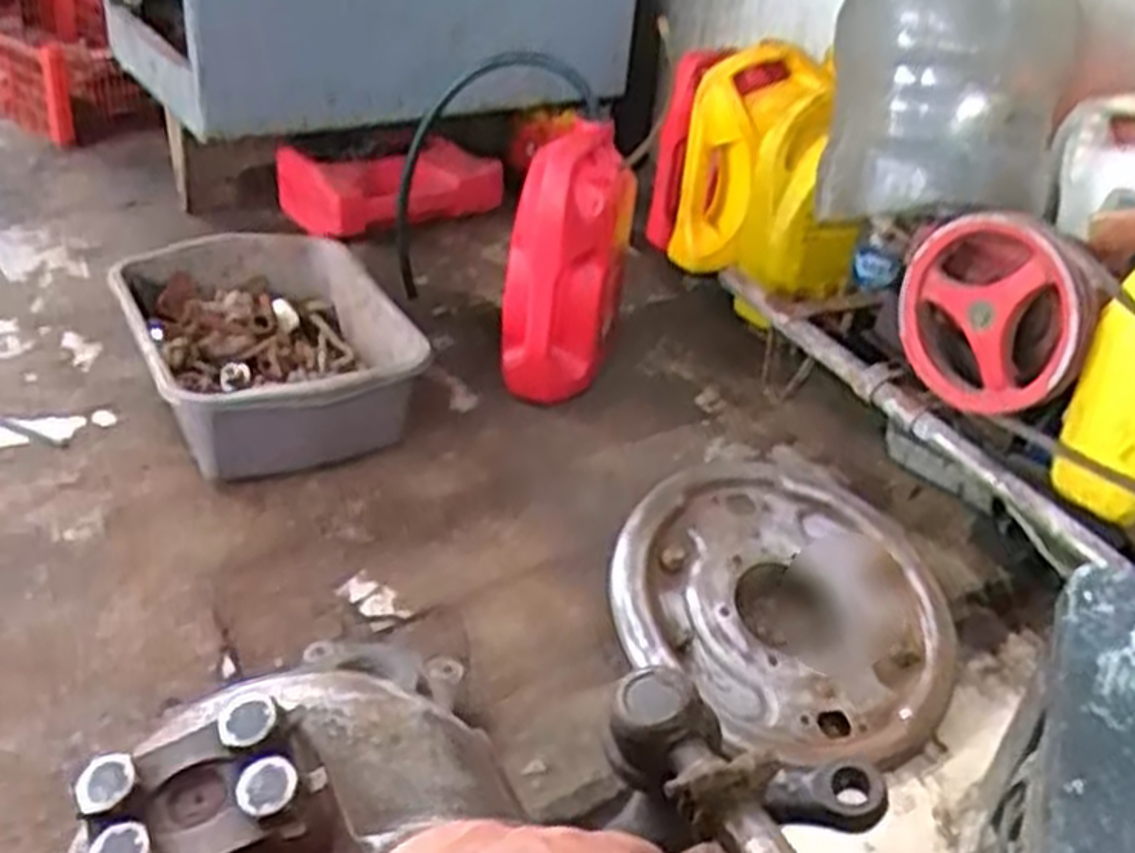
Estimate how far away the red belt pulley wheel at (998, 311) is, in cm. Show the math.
Edges: (994, 212), (994, 416)
True size ≈ 18.3 cm
Size in the image = 416 − 212 = 204 px
Focal length ≈ 1140 px
Distance from the camera = focal length × true size ÷ size in the image = 1140 × 18.3 ÷ 204 = 102.3 cm
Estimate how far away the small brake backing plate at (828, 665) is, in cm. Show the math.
Edges: (610, 613), (950, 613)
True size ≈ 28.4 cm
Size in the image = 950 − 610 = 340 px
Distance from the camera = focal length × true size ÷ size in the image = 1140 × 28.4 ÷ 340 = 95.2 cm
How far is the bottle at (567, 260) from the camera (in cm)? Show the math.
Edges: (589, 120), (543, 404)
True size ≈ 30.2 cm
Size in the image = √((589 − 543)² + (404 − 120)²) = 288 px
Distance from the camera = focal length × true size ÷ size in the image = 1140 × 30.2 ÷ 288 = 119.5 cm
